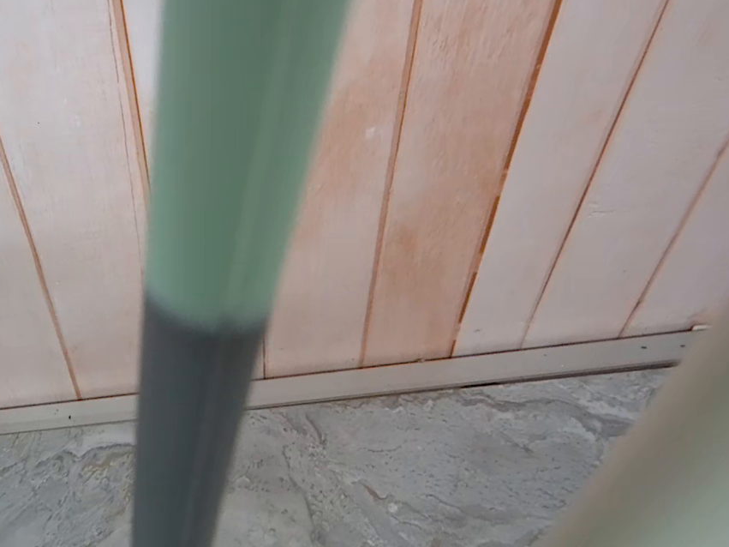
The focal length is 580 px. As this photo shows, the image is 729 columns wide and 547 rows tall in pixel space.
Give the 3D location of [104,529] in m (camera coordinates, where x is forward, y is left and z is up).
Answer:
(0.321, 0.156, -0.148)

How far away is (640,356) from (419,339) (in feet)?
0.461

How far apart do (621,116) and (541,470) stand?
191mm

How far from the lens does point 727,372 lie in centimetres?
9.1

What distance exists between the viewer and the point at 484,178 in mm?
369

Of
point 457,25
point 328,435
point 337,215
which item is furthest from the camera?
point 328,435

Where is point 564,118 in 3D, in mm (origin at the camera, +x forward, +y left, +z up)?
(357, -95, 75)

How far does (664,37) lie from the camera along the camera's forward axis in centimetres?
34.2

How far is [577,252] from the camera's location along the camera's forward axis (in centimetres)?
42.0

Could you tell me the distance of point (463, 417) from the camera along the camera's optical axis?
0.415 m

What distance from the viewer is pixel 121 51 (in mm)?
259

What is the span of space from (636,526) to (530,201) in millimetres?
290

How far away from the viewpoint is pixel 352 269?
38.8cm

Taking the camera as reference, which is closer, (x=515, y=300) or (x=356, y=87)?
(x=356, y=87)

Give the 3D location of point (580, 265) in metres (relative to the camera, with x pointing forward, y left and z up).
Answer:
(0.428, -0.123, 0.004)

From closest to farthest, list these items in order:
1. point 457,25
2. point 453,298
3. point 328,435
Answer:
point 457,25
point 328,435
point 453,298

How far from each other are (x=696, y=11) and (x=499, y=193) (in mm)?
109

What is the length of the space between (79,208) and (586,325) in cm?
34.8

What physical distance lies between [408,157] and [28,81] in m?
0.208

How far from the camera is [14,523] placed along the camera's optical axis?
12.26 inches

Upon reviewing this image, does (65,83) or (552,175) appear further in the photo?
(552,175)

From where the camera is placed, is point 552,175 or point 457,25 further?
point 552,175

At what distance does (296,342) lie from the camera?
41.8 cm
